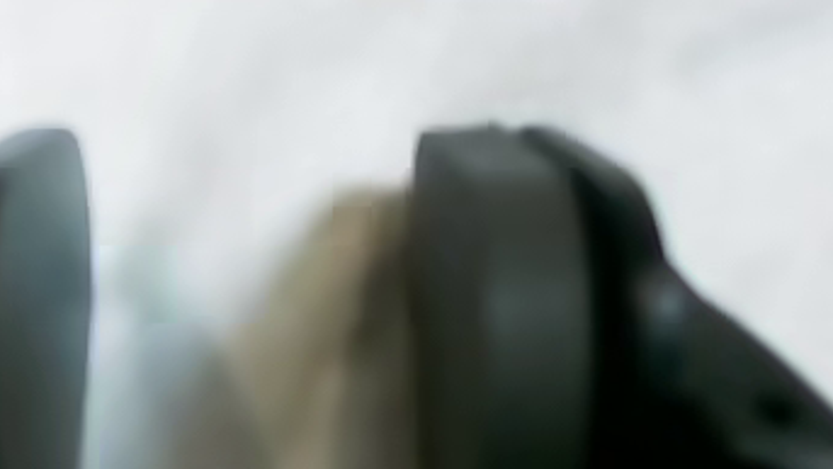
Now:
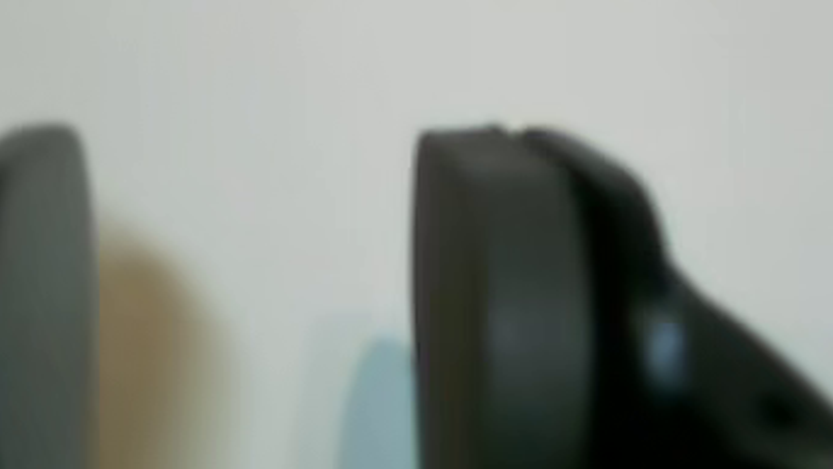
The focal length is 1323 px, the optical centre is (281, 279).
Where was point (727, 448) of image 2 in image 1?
on the gripper
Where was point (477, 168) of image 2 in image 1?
on the gripper
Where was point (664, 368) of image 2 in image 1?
on the gripper
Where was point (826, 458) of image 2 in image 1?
on the gripper
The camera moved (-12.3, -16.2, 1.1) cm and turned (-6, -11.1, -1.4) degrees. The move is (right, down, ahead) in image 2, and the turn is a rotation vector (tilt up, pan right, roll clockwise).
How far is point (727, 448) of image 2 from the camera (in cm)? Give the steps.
In image 1: it moves with the camera, so can't triangulate
Estimated depth ≈ 8.1 cm
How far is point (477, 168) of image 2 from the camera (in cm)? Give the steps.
In image 1: it moves with the camera, so can't triangulate
Estimated depth ≈ 9.8 cm
